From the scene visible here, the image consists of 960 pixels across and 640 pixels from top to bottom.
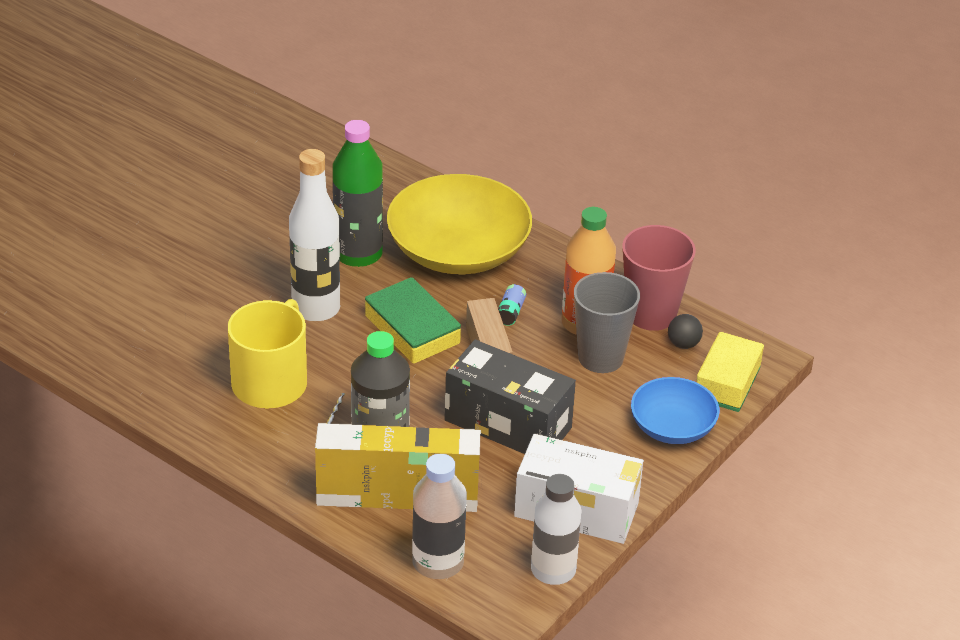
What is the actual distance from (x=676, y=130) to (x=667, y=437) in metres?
1.704

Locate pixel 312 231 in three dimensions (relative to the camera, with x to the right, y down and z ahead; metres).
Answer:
(-0.200, -0.105, 2.505)

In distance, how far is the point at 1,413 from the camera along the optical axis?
3400 millimetres

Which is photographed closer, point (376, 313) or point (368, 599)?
point (376, 313)

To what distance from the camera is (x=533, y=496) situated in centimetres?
232.8

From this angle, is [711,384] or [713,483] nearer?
[711,384]

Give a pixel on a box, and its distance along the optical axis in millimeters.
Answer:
(593,480), 2307 millimeters

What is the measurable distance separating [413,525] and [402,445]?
97mm

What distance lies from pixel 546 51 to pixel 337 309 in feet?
5.688

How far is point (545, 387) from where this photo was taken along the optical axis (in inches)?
94.67

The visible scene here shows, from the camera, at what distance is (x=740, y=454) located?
3382mm

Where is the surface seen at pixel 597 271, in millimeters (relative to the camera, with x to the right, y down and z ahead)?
(141, -58, 2524)

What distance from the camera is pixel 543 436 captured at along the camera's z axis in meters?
2.356

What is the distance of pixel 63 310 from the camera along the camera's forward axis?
8.522ft

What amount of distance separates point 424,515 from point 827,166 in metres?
1.948

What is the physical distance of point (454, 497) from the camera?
7.279ft

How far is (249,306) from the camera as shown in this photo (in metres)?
2.479

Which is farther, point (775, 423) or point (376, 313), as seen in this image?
point (775, 423)
